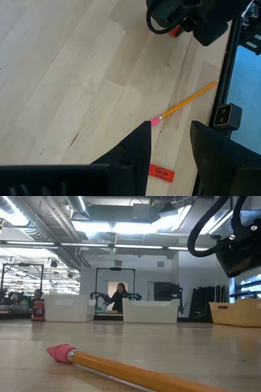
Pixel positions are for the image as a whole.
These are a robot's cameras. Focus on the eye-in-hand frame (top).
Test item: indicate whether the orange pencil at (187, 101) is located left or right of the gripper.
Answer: Right.
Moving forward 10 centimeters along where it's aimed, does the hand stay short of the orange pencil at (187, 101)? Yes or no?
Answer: Yes.
